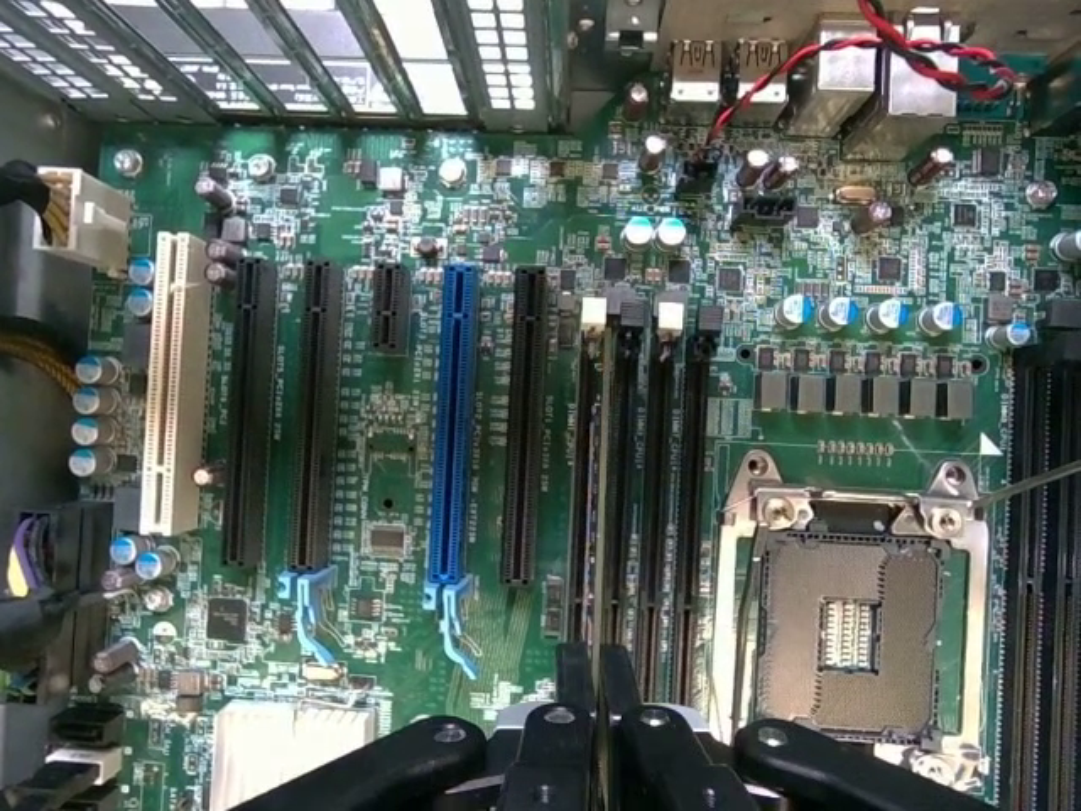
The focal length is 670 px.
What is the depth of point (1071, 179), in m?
0.191
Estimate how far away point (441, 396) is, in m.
0.190
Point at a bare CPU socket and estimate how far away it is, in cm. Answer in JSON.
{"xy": [853, 625], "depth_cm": 19.0}
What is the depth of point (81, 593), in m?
0.187
